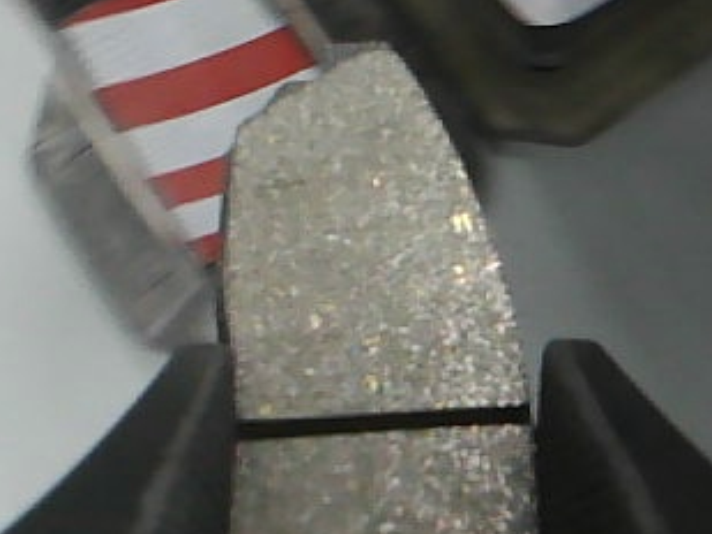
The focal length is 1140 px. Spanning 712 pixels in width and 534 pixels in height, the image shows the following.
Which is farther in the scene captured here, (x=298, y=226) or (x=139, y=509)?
(x=298, y=226)

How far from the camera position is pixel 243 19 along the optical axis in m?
0.73

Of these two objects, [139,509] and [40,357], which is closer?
[139,509]

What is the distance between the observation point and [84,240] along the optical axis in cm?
107.2

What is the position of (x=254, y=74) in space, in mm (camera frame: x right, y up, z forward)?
(-71, 133, 783)

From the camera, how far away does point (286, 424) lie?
12.2 centimetres

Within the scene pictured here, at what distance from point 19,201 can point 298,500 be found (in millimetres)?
1078

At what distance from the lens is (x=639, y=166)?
42.77 inches

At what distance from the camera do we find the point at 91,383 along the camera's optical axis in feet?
3.60

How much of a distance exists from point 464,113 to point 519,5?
112 mm

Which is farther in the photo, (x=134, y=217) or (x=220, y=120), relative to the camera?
(x=134, y=217)

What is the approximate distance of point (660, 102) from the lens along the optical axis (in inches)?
43.25

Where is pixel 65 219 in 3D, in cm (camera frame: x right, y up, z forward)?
(-27.2, 4.5, 107.8)

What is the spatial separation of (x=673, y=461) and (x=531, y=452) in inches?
0.94

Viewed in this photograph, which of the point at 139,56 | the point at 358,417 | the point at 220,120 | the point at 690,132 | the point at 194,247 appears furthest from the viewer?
the point at 690,132

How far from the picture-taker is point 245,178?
0.439ft

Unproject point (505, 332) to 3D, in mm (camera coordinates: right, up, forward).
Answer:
(16, -7, 122)

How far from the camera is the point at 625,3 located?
1084 millimetres

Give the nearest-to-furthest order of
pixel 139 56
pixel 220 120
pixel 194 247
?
pixel 139 56 < pixel 220 120 < pixel 194 247

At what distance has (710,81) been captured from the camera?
109.6cm

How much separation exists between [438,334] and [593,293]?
967mm

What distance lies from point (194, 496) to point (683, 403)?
1.00m

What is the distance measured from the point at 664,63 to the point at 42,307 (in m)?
0.65
